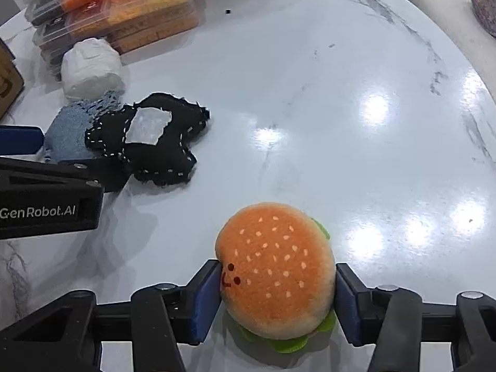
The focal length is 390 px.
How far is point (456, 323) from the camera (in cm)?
8.3
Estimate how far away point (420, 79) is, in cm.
22.5
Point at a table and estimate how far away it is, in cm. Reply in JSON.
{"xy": [371, 51], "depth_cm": 24.2}
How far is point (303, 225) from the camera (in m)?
0.137
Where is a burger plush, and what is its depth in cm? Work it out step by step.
Location: (275, 268)
Endpoints: (221, 286), (335, 268)
Span in pixels = √((335 - 221)² + (286 - 268)²) = 115 px
Actual span ≈ 3.9 cm
Depth = focal length · actual span / span in pixels = 390 · 3.9 / 115 = 13.2 cm
